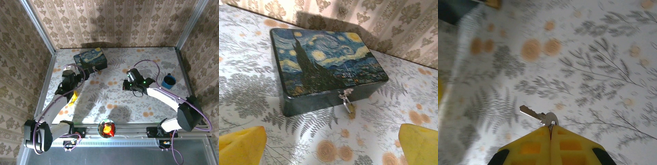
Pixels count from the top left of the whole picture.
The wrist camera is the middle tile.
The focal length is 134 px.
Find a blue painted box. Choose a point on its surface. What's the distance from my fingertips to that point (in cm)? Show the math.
Where the fingertips would meet: at (332, 131), depth ≈ 9.4 cm
Blue painted box: at (328, 61), depth ≈ 28.4 cm
Forward = object depth − fingertip depth = 28.4 − 9.4 = 19.0 cm
Right of the fingertips ≈ -0.4 cm
Down from the fingertips ≈ -7.8 cm
Straight-line distance = √(forward² + right² + down²) = √(19.0² + (-0.4)² + (-7.8)²) = 20.5 cm
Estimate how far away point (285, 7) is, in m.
0.431
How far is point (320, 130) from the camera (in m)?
0.281
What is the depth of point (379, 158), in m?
0.285
